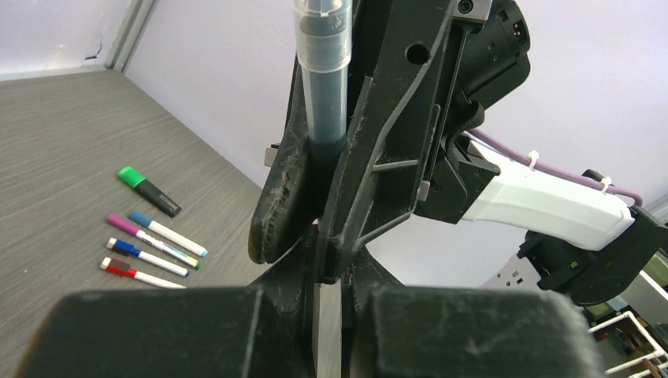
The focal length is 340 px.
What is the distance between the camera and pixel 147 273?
45.2cm

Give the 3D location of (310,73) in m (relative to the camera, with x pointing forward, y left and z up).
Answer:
(0.074, 0.005, 0.026)

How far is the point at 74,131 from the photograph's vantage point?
20.91 inches

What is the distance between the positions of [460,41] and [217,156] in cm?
66.5

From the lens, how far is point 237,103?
28.59 inches

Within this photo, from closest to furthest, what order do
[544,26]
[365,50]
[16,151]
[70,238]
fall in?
[365,50]
[70,238]
[16,151]
[544,26]

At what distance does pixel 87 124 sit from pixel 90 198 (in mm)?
165

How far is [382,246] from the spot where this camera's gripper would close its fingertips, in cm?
68.7

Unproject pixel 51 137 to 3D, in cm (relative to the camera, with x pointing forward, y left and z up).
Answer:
(49.7, 41.7, 7.9)

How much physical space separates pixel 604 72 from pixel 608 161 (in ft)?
0.56

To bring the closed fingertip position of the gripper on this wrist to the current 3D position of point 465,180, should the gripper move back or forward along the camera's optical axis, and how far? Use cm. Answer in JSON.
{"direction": "forward", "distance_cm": 10.7}

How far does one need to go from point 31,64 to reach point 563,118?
3.077 feet

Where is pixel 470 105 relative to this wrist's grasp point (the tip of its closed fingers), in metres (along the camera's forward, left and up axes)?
(0.079, -0.095, 0.075)

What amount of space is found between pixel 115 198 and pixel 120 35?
0.39 metres

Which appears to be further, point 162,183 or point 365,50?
point 162,183

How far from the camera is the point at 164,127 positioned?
26.87 inches

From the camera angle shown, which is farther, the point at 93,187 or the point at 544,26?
the point at 544,26

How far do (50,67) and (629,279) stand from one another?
0.90 meters

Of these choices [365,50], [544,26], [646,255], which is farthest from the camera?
[544,26]

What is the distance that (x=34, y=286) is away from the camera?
0.36m

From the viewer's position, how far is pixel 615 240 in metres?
0.33

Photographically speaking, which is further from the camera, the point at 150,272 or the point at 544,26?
the point at 544,26

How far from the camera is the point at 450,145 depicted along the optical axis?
0.776ft

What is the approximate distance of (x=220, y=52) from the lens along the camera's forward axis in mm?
690

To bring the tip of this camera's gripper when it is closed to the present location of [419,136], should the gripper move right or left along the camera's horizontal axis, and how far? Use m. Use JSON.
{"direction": "right", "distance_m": 0.035}

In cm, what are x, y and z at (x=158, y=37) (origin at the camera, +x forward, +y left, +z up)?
(69.9, 36.3, 31.8)

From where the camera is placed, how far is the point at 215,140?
29.72 inches
